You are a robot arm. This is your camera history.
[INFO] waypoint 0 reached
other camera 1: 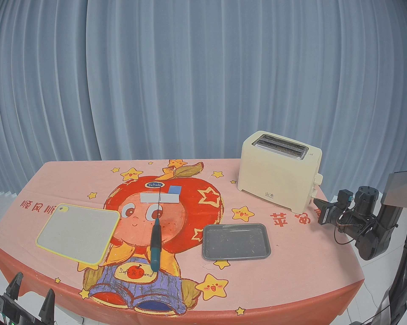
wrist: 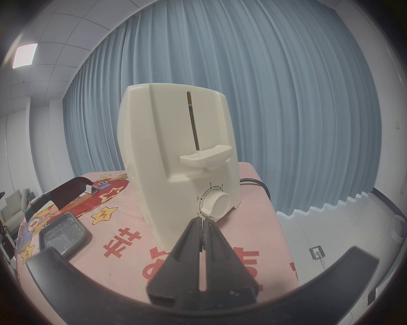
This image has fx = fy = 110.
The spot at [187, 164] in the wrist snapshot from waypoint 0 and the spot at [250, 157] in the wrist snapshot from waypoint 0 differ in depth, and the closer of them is the spot at [187, 164] in the wrist snapshot from waypoint 0.
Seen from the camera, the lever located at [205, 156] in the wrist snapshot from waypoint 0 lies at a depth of 8.5 cm.
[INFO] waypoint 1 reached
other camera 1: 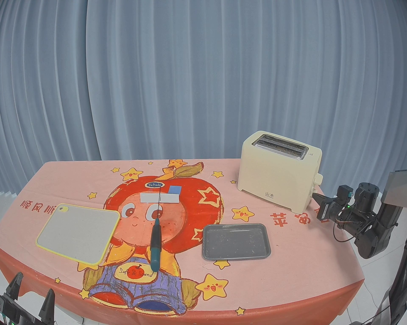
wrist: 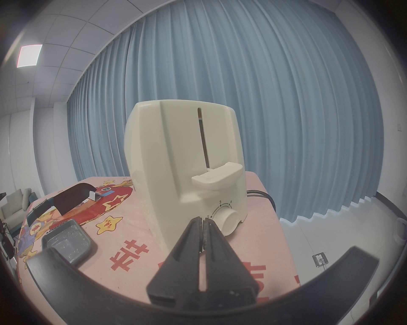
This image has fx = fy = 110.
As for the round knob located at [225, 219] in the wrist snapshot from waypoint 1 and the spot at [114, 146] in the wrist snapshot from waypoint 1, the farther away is the spot at [114, 146] in the wrist snapshot from waypoint 1.
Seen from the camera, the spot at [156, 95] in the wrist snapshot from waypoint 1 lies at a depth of 87.7 cm.
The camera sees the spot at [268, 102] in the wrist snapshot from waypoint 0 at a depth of 69.6 cm.
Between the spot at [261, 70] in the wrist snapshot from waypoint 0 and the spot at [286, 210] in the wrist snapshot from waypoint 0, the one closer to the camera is the spot at [261, 70] in the wrist snapshot from waypoint 0.
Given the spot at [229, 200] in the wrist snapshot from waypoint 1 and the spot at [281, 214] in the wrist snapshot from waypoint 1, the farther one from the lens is the spot at [281, 214] in the wrist snapshot from waypoint 1.
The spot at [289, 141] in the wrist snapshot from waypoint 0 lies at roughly 72.6 cm from the camera.
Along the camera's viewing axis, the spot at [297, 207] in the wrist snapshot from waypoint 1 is 78.8 cm out.
